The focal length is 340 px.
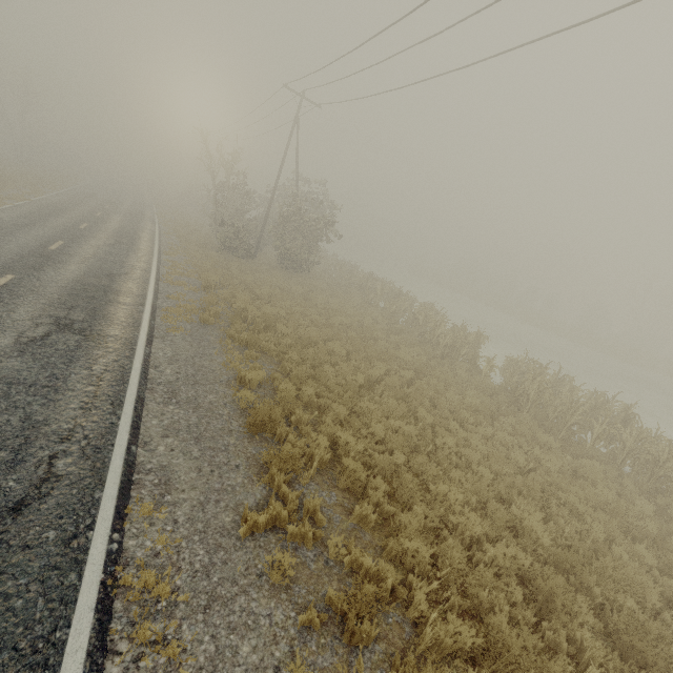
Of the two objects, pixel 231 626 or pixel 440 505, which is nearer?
pixel 231 626

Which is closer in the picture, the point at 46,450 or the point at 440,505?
the point at 46,450

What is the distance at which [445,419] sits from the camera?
9875 mm

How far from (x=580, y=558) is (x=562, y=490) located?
1704mm

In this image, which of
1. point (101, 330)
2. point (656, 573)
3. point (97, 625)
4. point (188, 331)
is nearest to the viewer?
point (97, 625)

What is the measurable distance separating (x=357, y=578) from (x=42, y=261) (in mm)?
14172

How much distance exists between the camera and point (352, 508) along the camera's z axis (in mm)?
6121

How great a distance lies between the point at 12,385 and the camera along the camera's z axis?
5930mm

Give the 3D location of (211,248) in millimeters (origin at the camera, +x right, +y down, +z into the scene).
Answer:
(-8789, -6193, 23734)

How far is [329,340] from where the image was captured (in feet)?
46.3

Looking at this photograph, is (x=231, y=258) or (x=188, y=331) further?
(x=231, y=258)

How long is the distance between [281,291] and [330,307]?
2926 mm

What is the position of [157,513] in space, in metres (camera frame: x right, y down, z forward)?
(-2.55, 2.52, 4.78)

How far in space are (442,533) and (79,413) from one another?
6743 mm

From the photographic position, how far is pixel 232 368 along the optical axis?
9.38m

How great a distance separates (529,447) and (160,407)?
9.68 metres

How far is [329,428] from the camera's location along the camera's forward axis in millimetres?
7633

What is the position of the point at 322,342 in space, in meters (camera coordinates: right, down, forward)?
(-0.56, 0.23, 13.34)

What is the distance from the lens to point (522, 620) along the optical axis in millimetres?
4754

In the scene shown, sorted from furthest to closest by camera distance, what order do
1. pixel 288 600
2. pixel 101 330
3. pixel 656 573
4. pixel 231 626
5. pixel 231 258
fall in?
pixel 231 258 → pixel 101 330 → pixel 656 573 → pixel 288 600 → pixel 231 626

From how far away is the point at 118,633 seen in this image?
3.40 m

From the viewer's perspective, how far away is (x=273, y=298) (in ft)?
54.0
